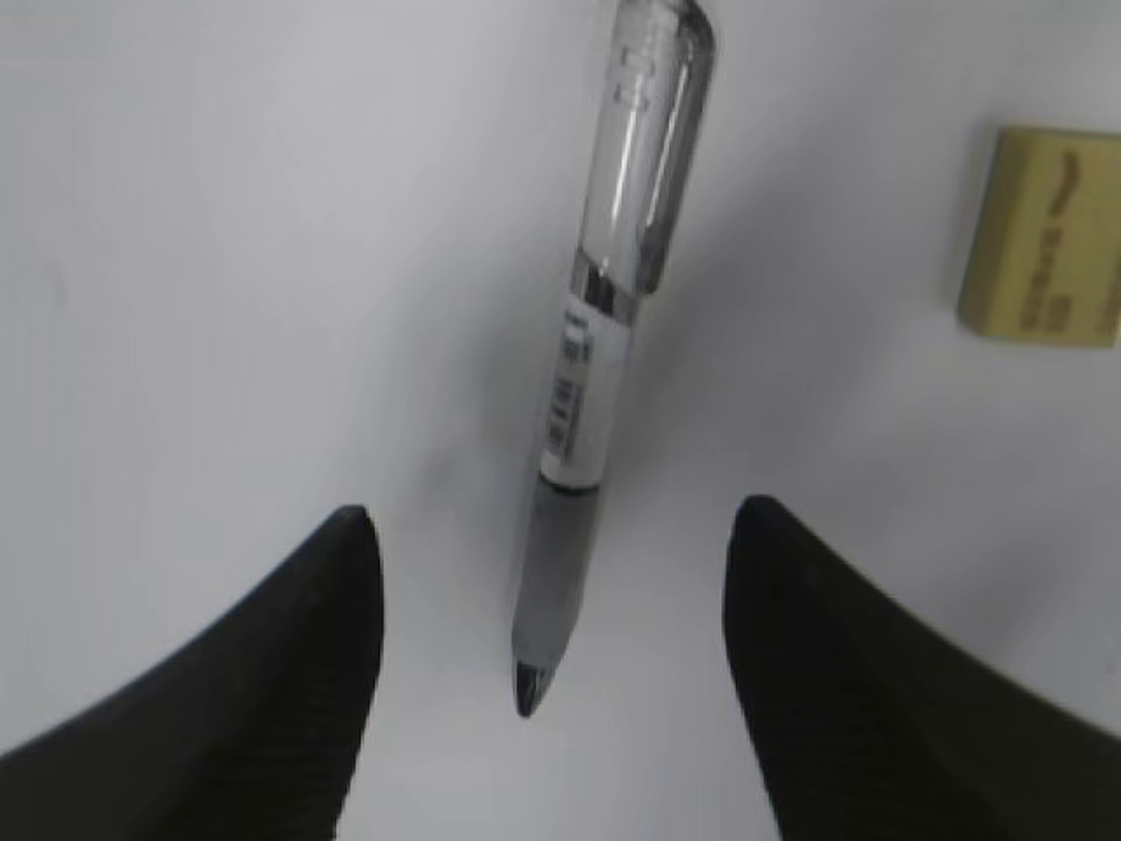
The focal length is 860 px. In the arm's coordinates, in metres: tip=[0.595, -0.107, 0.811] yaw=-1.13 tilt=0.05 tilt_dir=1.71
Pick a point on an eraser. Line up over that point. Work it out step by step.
Eraser: at (1041, 232)
Where the gripper would land: (560, 469)
Gap right in the picture ≈ 0.071 m
Gap up in the picture ≈ 0.042 m
Picture right, in the arm's axes = (cos(yaw), sin(yaw)) = (cos(-1.13), sin(-1.13)) = (0.427, -0.904)
Picture up, in the arm's axes = (-sin(yaw), cos(yaw)) = (0.904, 0.427)
Move = gap right × picture right + gap up × picture up = 0.071 × (0.427, -0.904) + 0.042 × (0.904, 0.427) = (0.068, -0.046) m
New position = tip + move = (0.595, -0.107) + (0.068, -0.046) = (0.663, -0.153) m
Distance to move = √(0.068² + (-0.046)²) = 0.082 m
Lined up before moving (within 0.02 m)? 0.082 ≥ 0.02, so no
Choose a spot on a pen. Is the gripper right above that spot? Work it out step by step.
Pen: at (596, 368)
Where the gripper would land: (560, 469)
Gap right in the picture ≈ 0.005 m
Gap up in the picture ≈ 0.018 m
Picture right, in the arm's axes = (cos(yaw), sin(yaw)) = (cos(-1.13), sin(-1.13)) = (0.427, -0.904)
Picture up, in the arm's axes = (-sin(yaw), cos(yaw)) = (0.904, 0.427)
Move = gap right × picture right + gap up × picture up = 0.005 × (0.427, -0.904) + 0.018 × (0.904, 0.427) = (0.018, 0.003) m
New position = tip + move = (0.595, -0.107) + (0.018, 0.003) = (0.613, -0.104) m
Distance to move = √(0.018² + 0.003²) = 0.018 m
Lined up (within 0.02 m)? 0.018 < 0.02, so yes
